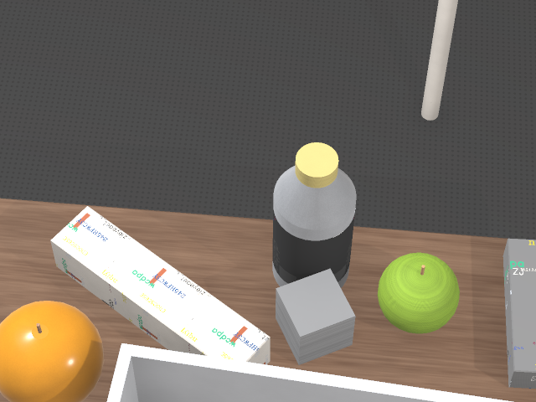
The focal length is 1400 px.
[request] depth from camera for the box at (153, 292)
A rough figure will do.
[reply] 1.03 m
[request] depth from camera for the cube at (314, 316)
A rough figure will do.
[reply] 1.02 m
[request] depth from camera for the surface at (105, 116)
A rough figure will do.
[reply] 2.27 m
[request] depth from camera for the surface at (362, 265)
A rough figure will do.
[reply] 1.09 m
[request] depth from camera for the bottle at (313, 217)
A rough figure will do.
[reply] 0.99 m
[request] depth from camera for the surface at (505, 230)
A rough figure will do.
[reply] 2.15 m
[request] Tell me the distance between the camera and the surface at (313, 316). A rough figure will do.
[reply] 1.02 m
